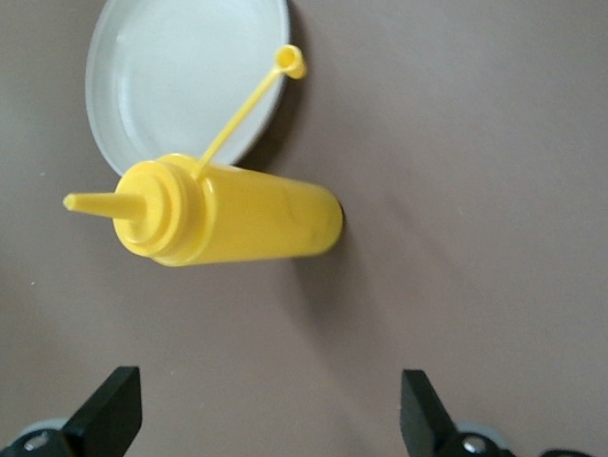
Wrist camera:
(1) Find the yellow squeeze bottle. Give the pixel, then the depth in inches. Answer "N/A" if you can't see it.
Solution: (221, 216), 7.2 inches
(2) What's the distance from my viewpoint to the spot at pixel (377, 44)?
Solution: 11.3 inches
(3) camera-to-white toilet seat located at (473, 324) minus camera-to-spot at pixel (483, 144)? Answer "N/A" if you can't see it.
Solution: N/A
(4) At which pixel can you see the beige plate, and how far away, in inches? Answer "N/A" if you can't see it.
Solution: (187, 49), 13.8 inches
